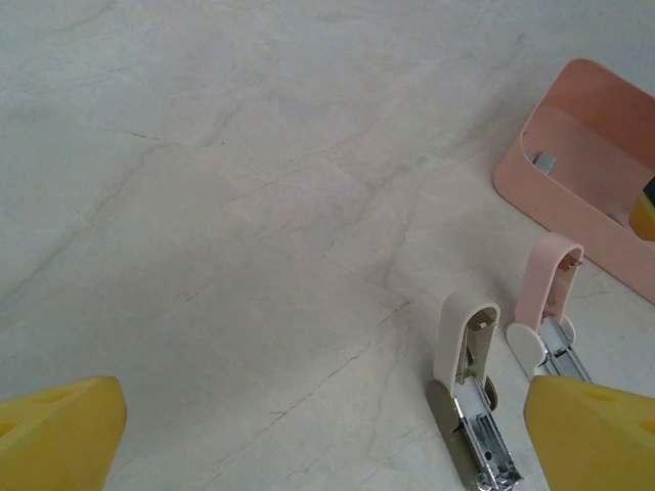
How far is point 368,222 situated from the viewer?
0.861 ft

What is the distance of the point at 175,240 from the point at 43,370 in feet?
0.300

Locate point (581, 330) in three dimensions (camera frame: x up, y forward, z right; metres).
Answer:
(-0.055, 0.258, 0.169)

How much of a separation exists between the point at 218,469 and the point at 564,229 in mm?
258

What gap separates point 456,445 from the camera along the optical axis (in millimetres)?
207

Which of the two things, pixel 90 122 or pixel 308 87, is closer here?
pixel 90 122

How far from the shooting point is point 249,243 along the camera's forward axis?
9.53 inches

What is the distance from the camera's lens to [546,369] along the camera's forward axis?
0.231 meters

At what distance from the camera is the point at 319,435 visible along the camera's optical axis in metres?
0.207

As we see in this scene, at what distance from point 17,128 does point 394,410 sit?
0.922ft

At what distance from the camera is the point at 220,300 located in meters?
0.226

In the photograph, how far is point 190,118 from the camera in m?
0.271

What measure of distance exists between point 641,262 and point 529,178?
8.6 centimetres

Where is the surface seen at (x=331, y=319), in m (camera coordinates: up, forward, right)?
(-0.042, 0.232, 0.005)

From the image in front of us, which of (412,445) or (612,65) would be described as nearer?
(412,445)

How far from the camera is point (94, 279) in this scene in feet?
0.716

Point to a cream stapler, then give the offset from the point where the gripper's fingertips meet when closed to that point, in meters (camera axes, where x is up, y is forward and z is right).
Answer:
(466,353), offset (-0.017, 0.102, 0.069)

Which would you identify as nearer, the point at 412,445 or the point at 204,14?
the point at 412,445

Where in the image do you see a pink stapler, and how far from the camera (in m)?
(550, 292), 0.219 m
